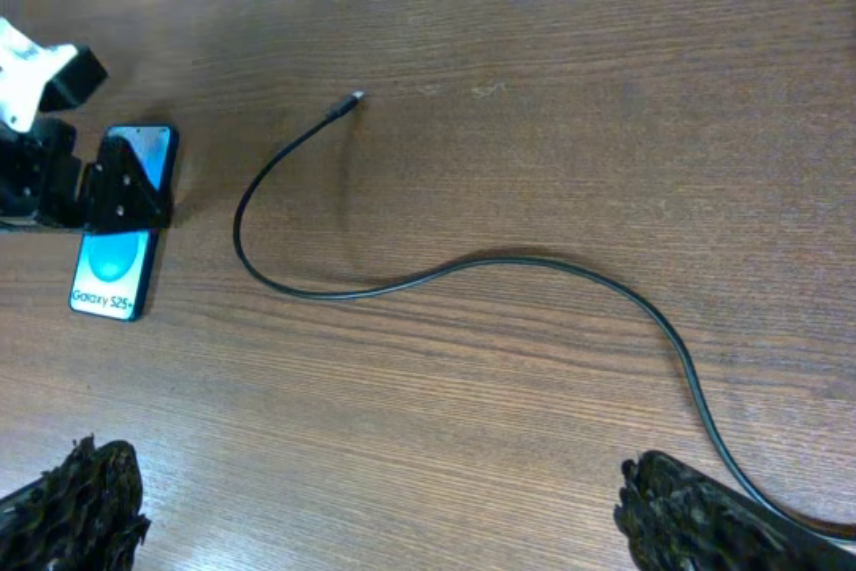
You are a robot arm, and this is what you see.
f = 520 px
Do you know how far the fingertips are from the phone @ (114,254)? No need to be exact.
=> Around 39 centimetres.
